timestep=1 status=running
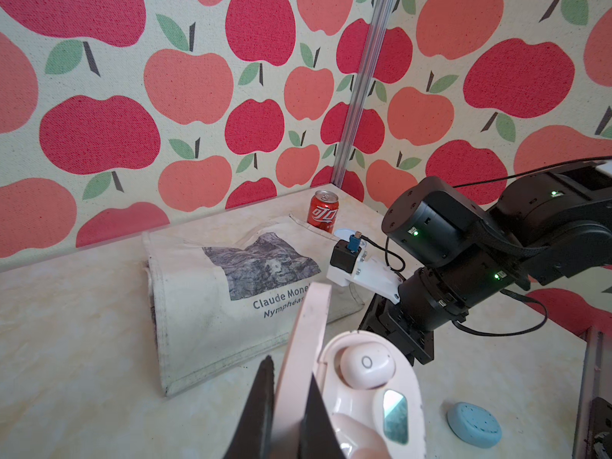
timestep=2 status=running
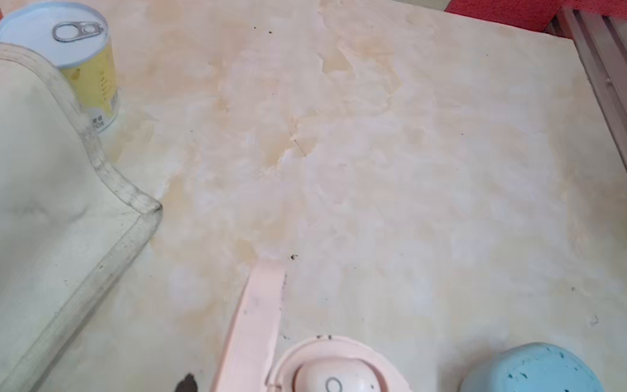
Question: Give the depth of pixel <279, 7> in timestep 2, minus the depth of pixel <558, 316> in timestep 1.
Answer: -9.1 inches

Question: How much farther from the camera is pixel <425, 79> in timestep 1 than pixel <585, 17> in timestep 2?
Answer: 7.6 inches

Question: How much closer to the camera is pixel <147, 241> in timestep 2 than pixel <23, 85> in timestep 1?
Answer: 4.6 inches

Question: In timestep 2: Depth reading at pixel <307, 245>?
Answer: 10.2 inches

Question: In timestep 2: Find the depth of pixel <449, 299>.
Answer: 10.3 inches

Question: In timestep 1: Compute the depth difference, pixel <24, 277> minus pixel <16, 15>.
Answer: 3.1 inches

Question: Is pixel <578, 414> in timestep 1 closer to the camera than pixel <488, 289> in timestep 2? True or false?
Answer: false

